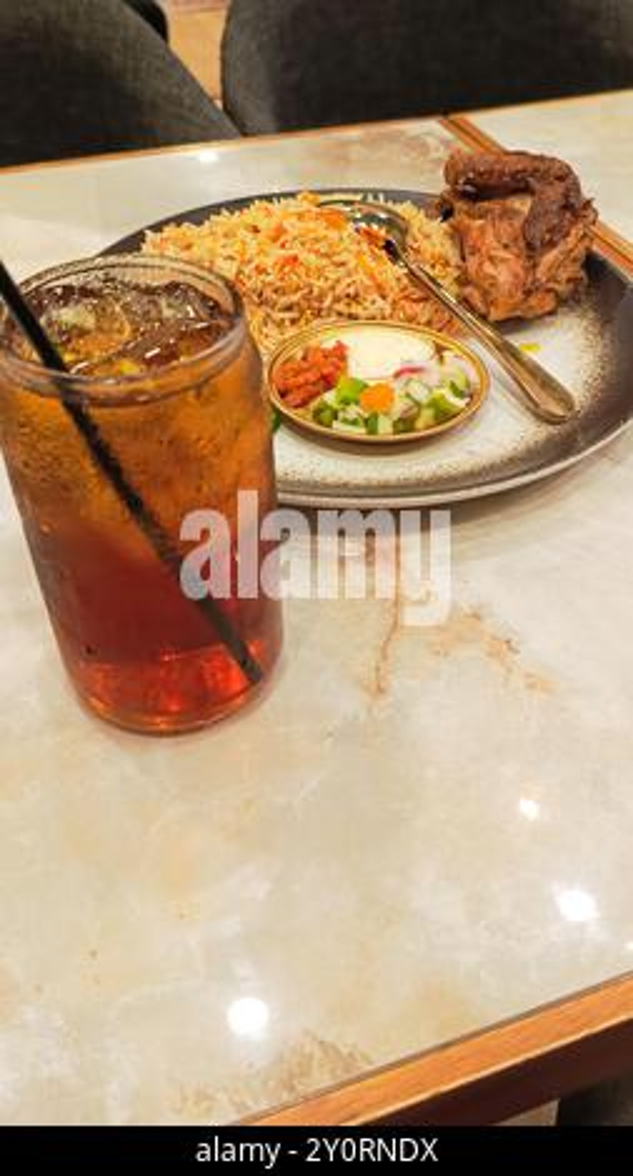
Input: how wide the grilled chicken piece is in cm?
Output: 8.4
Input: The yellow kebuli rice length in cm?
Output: 16.2
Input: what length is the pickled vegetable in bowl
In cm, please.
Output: 10.1
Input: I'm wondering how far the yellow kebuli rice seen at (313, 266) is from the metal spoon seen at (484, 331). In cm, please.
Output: 9.8
